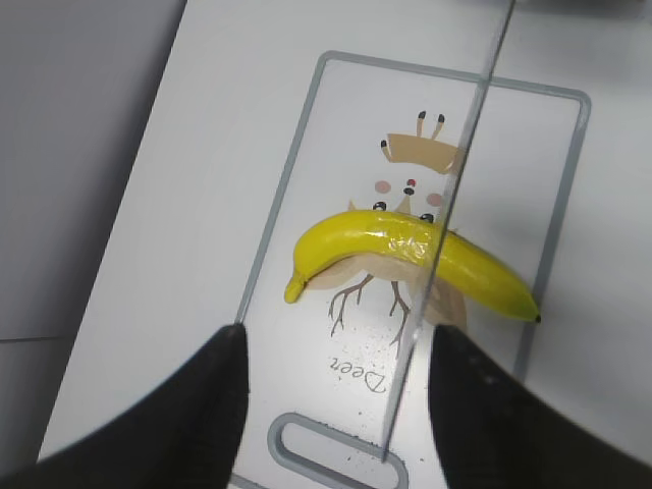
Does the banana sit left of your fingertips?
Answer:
nope
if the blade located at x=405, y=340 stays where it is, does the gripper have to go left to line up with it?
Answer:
nope
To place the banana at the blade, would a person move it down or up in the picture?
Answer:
down
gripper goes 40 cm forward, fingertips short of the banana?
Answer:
nope
